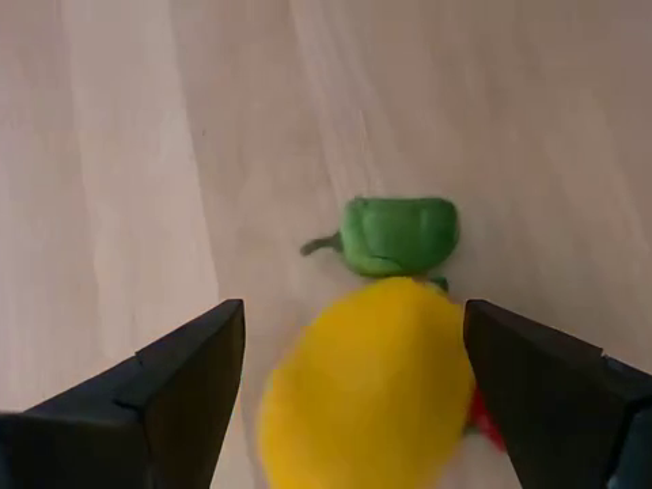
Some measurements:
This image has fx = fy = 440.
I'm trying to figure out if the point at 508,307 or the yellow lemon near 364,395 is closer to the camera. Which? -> The yellow lemon near 364,395
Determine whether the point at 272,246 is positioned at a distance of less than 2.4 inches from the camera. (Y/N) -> N
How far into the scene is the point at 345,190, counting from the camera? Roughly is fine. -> 6 inches
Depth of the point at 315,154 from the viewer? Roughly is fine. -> 6 inches
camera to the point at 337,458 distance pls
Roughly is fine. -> 4 inches
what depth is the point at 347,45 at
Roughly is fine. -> 6 inches
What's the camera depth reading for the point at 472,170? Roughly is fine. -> 6 inches
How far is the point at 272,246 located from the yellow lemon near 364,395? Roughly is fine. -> 3 inches
